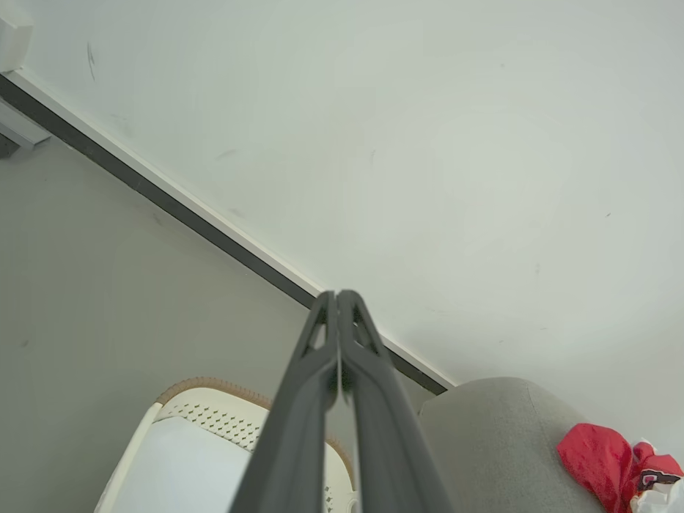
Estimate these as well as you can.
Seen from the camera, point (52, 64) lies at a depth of 59.6 centimeters.
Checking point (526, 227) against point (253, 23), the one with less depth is point (253, 23).
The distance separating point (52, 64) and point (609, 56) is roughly 90.9 centimeters.
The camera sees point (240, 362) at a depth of 64.3 centimeters.
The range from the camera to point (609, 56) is 54.6 centimeters.
